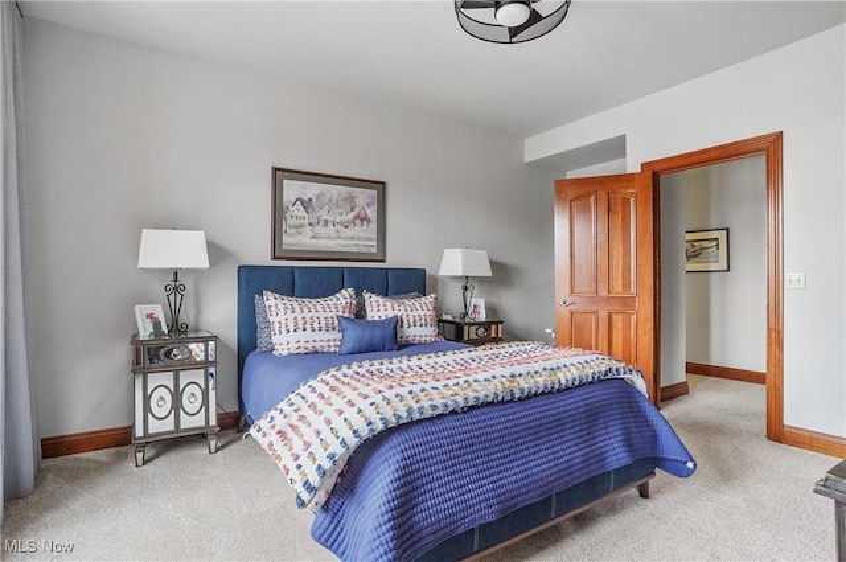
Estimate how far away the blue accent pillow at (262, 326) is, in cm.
325.1
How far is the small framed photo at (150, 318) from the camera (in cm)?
300.2
